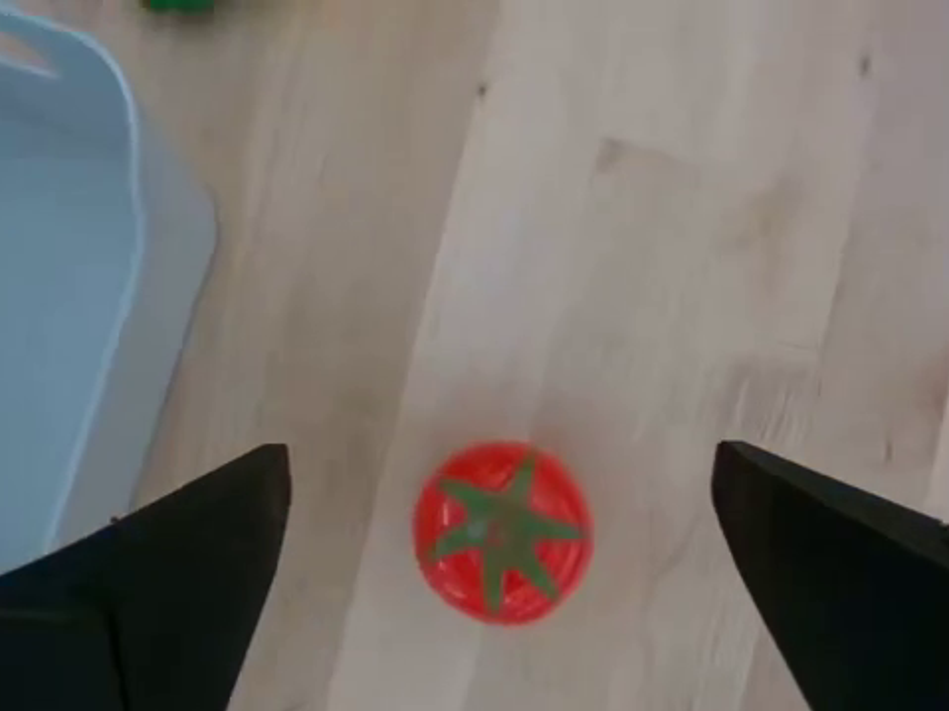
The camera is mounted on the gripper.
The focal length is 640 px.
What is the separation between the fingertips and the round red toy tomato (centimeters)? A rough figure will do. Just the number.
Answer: 7
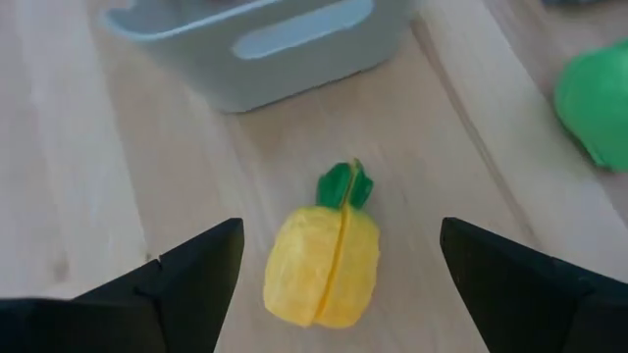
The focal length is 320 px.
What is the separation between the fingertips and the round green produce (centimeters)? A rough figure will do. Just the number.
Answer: 14
